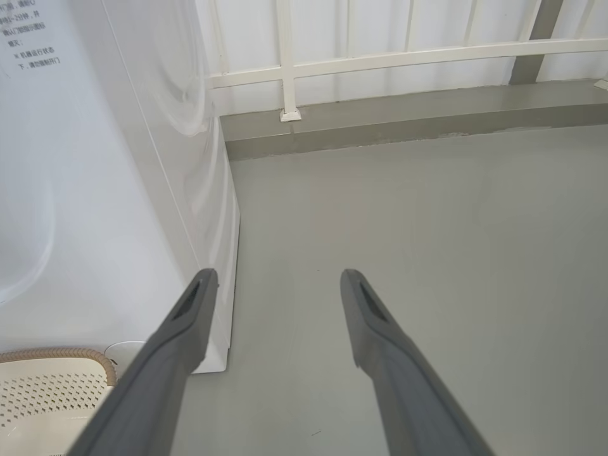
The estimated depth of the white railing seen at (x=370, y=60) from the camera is 114 centimeters.
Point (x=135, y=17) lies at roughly 27 centimeters from the camera.
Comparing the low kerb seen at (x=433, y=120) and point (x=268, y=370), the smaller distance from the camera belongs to point (x=268, y=370).
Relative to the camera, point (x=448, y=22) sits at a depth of 115 centimeters.
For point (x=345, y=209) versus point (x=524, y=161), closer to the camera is point (x=345, y=209).
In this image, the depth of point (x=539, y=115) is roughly 113 centimeters.
